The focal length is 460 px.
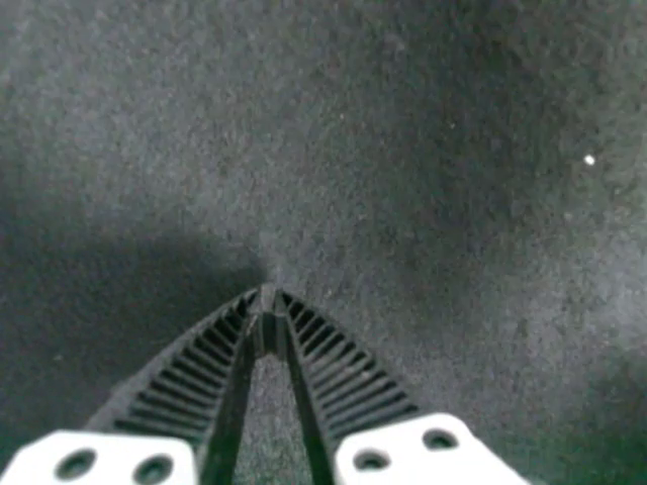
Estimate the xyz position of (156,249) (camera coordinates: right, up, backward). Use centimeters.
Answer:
(-4.0, -0.3, -11.6)

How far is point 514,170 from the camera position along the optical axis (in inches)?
5.06

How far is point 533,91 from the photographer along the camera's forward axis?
127 mm

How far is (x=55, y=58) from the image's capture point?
0.363ft

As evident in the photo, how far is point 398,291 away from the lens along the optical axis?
125mm

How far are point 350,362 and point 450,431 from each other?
2.5cm

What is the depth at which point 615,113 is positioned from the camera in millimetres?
129

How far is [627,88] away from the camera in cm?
12.9

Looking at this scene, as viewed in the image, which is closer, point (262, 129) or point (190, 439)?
point (190, 439)

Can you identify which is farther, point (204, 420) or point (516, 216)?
point (516, 216)

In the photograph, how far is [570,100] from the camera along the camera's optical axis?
128mm

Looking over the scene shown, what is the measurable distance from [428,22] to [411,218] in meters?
0.052

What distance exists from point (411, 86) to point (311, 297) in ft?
0.206

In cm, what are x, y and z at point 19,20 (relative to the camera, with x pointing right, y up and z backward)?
(-7.1, 5.2, -11.0)

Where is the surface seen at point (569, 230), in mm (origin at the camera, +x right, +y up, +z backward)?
(73, 1, -132)

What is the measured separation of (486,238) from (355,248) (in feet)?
0.125

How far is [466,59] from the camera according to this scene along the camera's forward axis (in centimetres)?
12.5

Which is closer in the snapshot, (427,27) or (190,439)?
(190,439)

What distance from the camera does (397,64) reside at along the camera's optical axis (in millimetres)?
123

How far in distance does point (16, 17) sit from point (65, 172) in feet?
0.127

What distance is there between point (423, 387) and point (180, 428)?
75 mm
